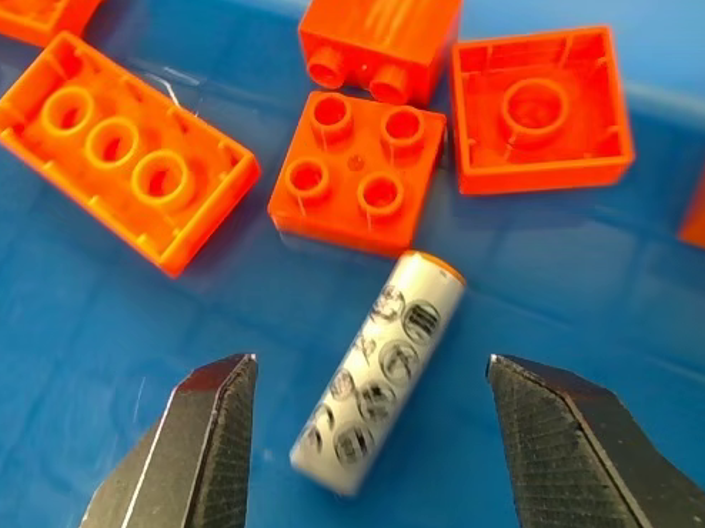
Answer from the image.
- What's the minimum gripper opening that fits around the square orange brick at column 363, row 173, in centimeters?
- about 3 cm
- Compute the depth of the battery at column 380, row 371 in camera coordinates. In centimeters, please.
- about 12 cm
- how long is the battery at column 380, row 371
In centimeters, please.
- about 5 cm
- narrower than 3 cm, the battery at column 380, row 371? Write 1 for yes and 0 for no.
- 1
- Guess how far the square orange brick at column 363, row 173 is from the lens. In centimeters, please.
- about 13 cm
